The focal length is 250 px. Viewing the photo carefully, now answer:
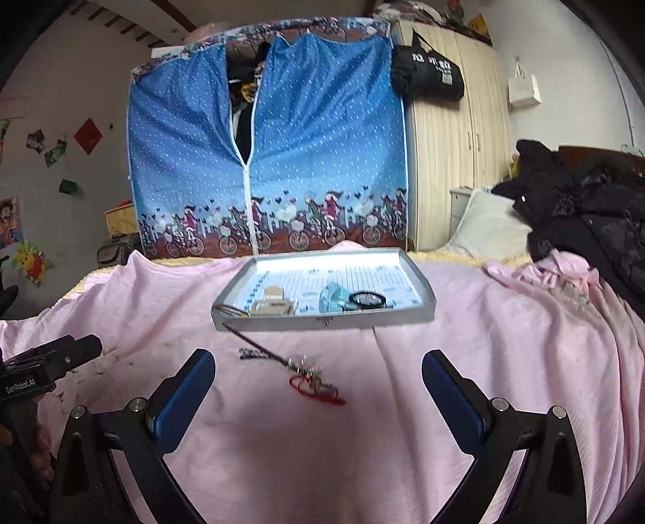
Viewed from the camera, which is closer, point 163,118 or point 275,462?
point 275,462

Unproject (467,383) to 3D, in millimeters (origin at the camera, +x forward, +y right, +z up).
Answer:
(71, 53, -37)

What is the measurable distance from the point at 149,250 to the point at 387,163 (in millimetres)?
1396

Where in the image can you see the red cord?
(315, 383)

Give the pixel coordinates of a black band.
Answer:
(367, 299)

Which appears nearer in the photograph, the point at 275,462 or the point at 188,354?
the point at 275,462

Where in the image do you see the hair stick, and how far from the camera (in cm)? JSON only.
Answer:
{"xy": [258, 349], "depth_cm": 32.1}

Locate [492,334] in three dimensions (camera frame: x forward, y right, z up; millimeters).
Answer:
(259, 225, -70)

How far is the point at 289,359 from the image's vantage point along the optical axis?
0.990 ft

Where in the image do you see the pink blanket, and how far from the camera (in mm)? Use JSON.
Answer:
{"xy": [484, 363], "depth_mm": 227}

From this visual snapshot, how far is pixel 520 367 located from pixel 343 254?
43.5cm

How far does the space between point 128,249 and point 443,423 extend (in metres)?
1.682

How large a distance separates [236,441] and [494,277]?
57.8 centimetres

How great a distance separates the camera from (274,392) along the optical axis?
0.247 metres

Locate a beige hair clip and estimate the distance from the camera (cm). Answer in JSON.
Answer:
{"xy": [272, 306], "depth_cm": 37.1}

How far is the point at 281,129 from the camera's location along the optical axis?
101.3 cm

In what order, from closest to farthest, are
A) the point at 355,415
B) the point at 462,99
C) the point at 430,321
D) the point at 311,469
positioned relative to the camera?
the point at 311,469
the point at 355,415
the point at 430,321
the point at 462,99

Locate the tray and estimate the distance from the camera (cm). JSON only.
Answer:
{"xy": [323, 323], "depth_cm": 34.6}

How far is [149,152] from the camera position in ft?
3.296

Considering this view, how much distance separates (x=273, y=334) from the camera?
0.357 metres

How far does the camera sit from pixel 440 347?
0.277 meters

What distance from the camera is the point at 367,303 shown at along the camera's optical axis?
1.171ft

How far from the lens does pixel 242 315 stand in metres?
0.385
